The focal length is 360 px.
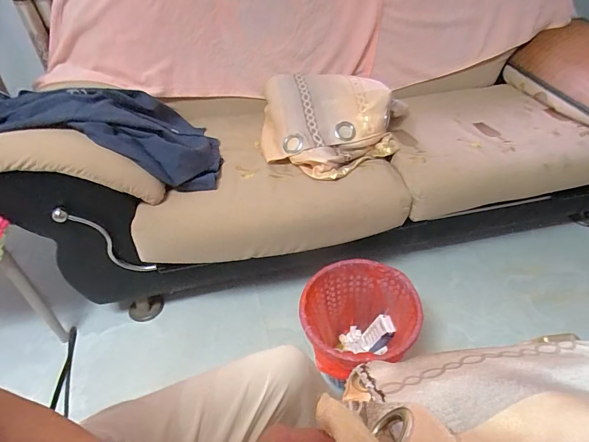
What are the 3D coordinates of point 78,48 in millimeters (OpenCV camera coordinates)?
(-700, -563, 1230)

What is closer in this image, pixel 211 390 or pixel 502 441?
pixel 502 441

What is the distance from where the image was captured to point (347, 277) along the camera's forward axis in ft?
3.218

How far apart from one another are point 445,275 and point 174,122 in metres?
1.022

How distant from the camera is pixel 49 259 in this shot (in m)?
1.152

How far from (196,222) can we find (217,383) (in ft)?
1.782

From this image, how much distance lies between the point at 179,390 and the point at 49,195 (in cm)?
63.2

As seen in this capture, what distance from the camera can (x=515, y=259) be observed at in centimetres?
127.6

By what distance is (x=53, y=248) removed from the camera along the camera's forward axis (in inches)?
45.50

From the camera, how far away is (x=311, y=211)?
3.117 feet

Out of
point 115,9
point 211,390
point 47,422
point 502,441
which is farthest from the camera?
point 115,9

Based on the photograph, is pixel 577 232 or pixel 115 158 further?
pixel 577 232

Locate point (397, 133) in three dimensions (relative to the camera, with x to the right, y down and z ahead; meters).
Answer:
(0.349, -0.297, 1.199)

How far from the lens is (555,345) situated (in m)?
0.498

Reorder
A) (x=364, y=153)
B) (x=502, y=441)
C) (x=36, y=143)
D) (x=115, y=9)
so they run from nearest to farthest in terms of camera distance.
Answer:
1. (x=502, y=441)
2. (x=36, y=143)
3. (x=364, y=153)
4. (x=115, y=9)

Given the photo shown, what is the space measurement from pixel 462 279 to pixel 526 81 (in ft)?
2.698

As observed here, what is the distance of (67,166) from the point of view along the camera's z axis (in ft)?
2.711

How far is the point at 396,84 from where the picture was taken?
4.682 ft

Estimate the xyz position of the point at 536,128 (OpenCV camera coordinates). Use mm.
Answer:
(839, -321, 1198)

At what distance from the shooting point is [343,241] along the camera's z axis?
1.013 meters

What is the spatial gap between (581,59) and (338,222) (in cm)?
112.4

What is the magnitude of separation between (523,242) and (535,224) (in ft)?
0.376
